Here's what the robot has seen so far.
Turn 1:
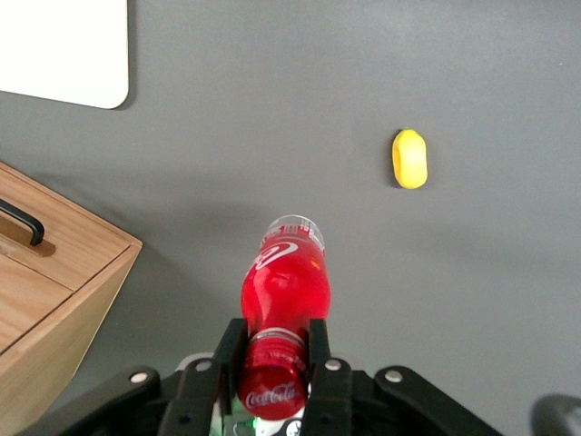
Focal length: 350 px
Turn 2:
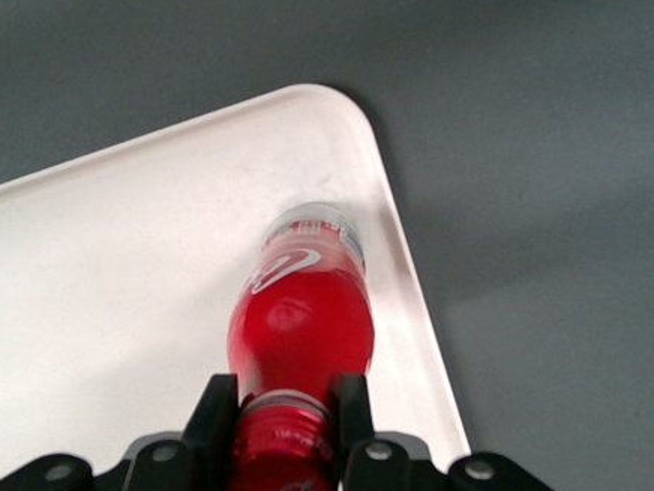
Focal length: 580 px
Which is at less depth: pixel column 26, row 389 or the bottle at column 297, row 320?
bottle at column 297, row 320
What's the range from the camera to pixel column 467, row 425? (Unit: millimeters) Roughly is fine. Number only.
327
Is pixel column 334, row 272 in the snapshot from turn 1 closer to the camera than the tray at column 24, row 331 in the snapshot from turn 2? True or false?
False.
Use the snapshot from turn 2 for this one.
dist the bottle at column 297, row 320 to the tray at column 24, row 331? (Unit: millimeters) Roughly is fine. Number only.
213
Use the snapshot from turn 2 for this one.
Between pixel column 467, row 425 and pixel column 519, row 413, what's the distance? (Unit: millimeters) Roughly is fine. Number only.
29
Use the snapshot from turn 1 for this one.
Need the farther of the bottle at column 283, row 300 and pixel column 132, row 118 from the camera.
pixel column 132, row 118
